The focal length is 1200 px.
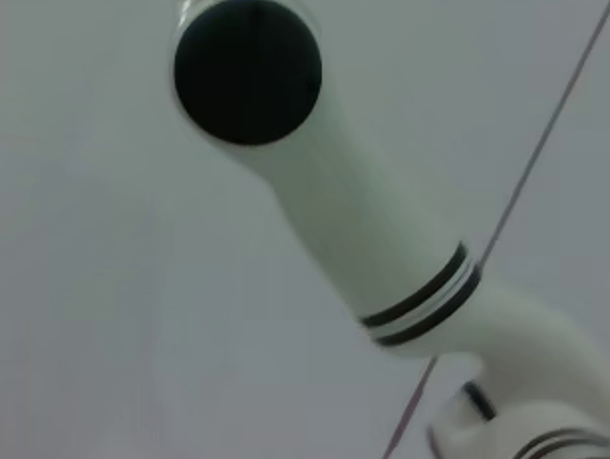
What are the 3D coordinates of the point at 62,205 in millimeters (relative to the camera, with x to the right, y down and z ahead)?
(-163, -16, 802)

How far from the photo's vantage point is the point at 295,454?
2.762 feet

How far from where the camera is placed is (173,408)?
82.7 centimetres

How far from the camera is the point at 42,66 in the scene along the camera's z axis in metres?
0.783

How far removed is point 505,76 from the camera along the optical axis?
2.743 feet

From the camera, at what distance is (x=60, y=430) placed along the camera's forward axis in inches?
32.28

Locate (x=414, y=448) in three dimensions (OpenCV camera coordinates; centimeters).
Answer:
(7.4, 14.9, 83.8)

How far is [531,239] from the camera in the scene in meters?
0.852

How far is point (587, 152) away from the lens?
0.847 metres

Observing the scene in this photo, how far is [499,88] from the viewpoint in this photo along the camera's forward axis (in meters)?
0.837

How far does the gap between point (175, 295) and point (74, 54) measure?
0.176 metres

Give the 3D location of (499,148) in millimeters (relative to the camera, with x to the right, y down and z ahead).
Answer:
(135, -57, 838)

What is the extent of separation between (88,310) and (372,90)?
0.246 meters

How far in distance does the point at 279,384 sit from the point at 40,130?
0.238m

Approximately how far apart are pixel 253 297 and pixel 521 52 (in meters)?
0.251

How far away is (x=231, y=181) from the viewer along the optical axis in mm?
796

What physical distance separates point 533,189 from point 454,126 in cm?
7.0

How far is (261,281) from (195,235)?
2.16 inches
